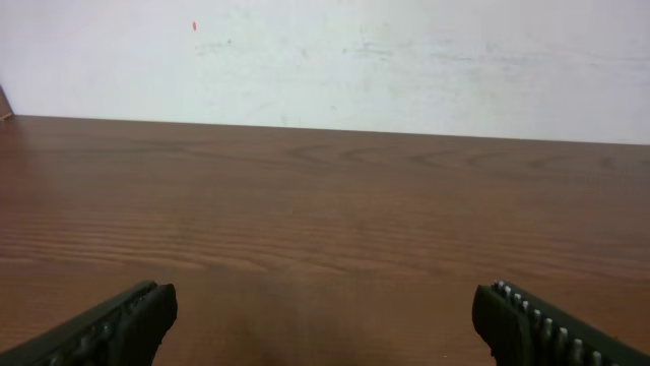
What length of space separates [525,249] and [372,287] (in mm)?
189

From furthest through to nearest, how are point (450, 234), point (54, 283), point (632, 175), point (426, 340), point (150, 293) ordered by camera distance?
point (632, 175)
point (450, 234)
point (54, 283)
point (426, 340)
point (150, 293)

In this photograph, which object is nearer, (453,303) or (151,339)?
(151,339)

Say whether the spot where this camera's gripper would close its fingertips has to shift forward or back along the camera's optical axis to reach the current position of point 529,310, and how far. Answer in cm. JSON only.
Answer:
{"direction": "back", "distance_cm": 1.8}

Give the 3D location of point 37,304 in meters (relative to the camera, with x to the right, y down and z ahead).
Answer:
(-0.246, 0.102, 0.276)

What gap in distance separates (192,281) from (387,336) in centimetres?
18.2

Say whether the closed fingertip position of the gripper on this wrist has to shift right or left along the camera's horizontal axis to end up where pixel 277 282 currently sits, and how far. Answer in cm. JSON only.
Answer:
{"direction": "left", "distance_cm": 4.6}

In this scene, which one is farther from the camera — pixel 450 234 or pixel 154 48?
pixel 154 48

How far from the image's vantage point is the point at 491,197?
0.453m

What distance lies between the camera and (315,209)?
40.8 cm

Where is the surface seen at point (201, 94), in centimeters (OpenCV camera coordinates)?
(-22.5, -16.0, 58.8)

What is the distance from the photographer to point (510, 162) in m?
0.547

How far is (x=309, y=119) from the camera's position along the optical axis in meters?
0.612

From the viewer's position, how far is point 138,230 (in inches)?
14.22

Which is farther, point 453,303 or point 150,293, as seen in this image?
point 453,303

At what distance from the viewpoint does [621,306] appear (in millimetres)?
306

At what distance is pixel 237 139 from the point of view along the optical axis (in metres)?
0.566

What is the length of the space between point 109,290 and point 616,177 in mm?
703

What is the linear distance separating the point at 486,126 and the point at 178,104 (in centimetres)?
57.4

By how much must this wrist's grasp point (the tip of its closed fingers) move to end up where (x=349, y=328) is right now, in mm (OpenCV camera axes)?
(19, 87, 178)

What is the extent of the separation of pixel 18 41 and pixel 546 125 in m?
0.938

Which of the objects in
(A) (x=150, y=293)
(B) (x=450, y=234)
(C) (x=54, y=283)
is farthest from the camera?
(B) (x=450, y=234)

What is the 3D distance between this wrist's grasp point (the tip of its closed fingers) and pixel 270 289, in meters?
0.224

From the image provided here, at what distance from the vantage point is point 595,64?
0.560m

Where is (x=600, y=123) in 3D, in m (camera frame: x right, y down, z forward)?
(0.517, -0.114, 0.617)

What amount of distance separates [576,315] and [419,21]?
450 mm

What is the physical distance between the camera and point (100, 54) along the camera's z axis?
55.3cm
